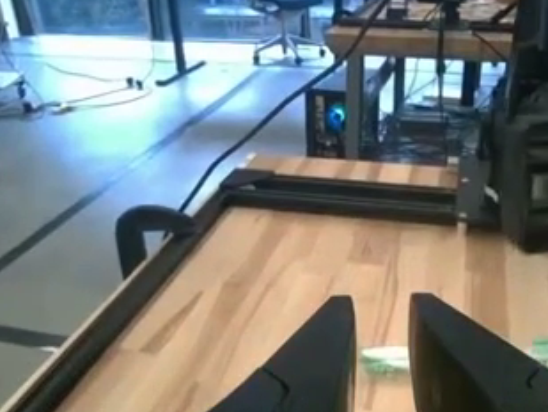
If you measured from the camera, would pixel [334, 82] or pixel [431, 100] be closer?
=> Pixel [334, 82]
Can you tell me which is farther away, pixel [297, 281] or pixel [515, 359]?
=> Pixel [297, 281]
Tell me how far into the scene pixel [132, 130] sits, measured from the camera.
=> 3.83 m
what's the real distance pixel [515, 359] to pixel [297, 281]
=> 0.55 m
Is pixel [155, 240] nearer to the camera than pixel [438, 43], or the other way round?
=> Pixel [155, 240]
I want to know how far pixel [132, 130] is from pixel [155, 240].
=> 3.24 m
